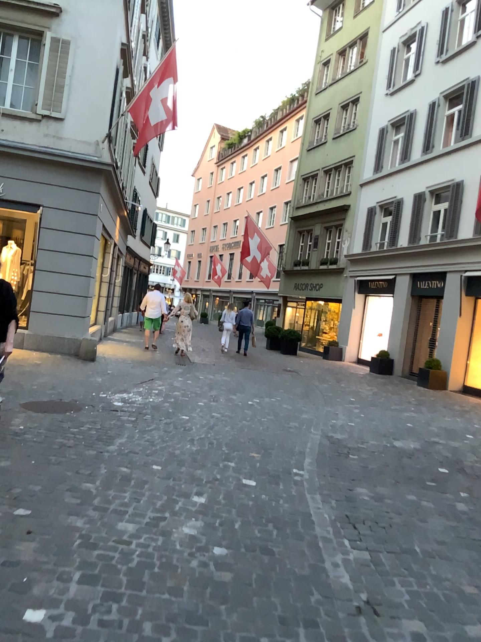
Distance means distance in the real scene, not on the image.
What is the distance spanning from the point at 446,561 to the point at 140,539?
1.87 metres

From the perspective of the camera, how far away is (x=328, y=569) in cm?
296

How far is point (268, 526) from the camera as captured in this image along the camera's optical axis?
3424mm

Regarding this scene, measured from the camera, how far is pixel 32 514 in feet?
9.94

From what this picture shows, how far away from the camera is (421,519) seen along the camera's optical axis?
3967 mm

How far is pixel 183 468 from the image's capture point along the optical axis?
4.32 m

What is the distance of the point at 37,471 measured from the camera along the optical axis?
12.3ft

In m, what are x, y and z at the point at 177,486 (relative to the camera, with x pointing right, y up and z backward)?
(-0.45, -1.26, -3.88)

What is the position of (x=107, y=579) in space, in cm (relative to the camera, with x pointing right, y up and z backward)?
(-61, -123, -247)

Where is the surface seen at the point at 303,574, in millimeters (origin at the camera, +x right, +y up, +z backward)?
(342, -1400, -2861)

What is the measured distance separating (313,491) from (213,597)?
1.96m

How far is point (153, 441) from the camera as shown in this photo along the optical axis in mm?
4980

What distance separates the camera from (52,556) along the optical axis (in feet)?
8.47

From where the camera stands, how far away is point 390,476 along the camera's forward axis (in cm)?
500
